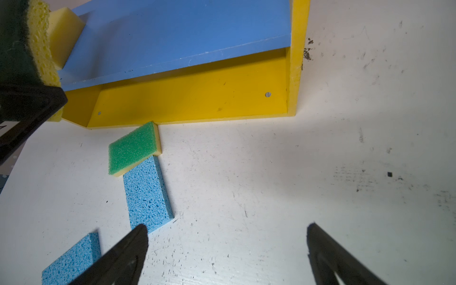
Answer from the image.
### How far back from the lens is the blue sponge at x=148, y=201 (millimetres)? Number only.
281

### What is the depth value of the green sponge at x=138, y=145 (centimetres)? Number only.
32.2

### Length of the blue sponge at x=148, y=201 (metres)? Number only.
0.118

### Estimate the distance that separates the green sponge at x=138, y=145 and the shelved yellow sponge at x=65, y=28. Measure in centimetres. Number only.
21.5

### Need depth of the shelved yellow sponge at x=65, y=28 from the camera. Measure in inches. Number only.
10.5

